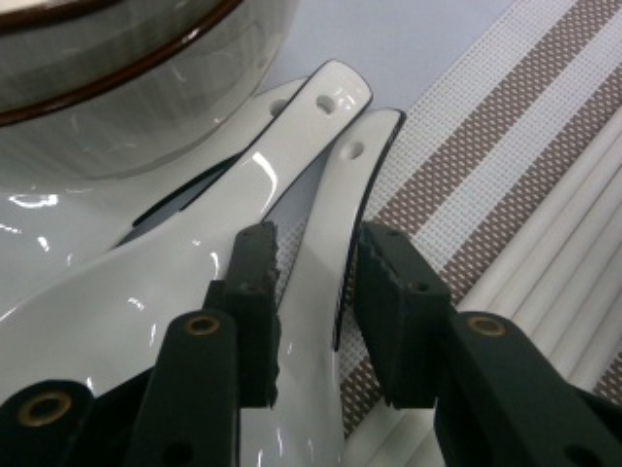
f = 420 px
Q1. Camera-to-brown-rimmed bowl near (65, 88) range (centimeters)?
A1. Depth: 5.4 cm.

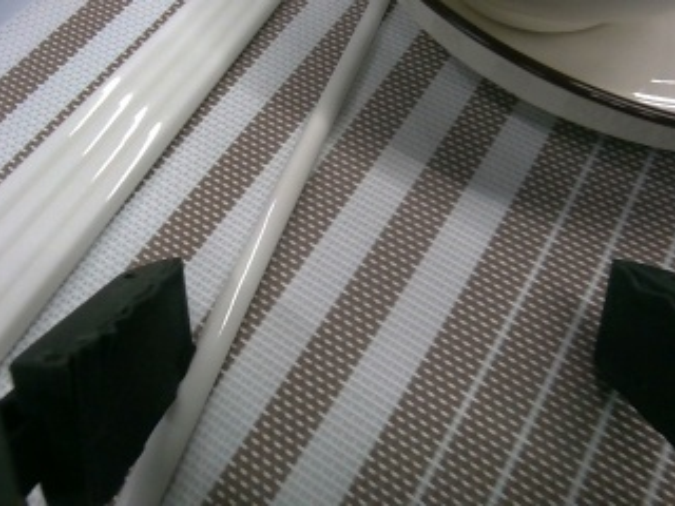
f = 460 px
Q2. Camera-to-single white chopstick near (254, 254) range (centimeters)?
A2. Depth: 10.7 cm.

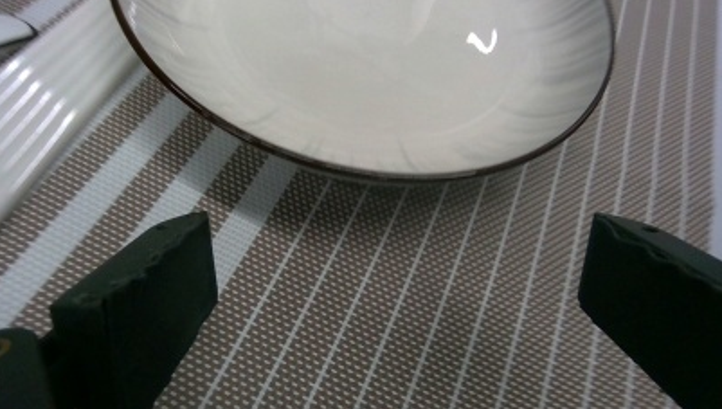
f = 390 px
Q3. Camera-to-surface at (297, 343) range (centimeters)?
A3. Depth: 11.4 cm.

